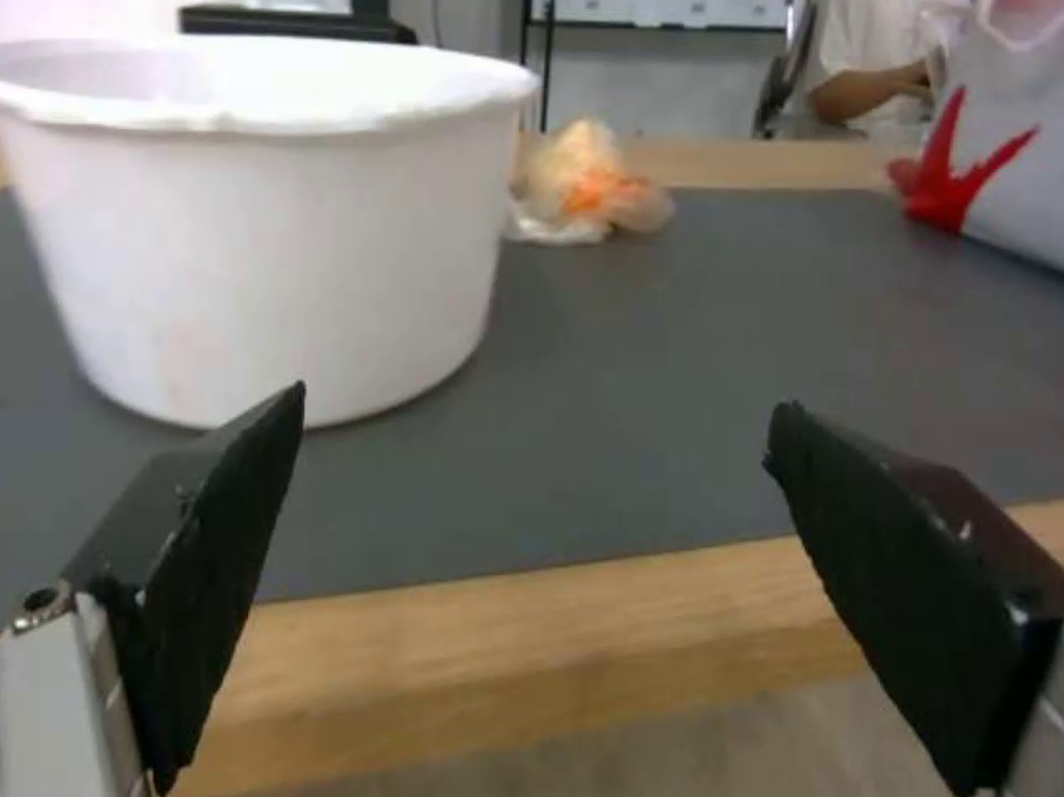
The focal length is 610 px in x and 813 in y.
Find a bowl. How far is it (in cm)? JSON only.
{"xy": [251, 218], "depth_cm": 20.3}
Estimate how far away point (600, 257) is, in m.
0.42
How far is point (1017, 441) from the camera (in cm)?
26.9
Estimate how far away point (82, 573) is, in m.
0.08
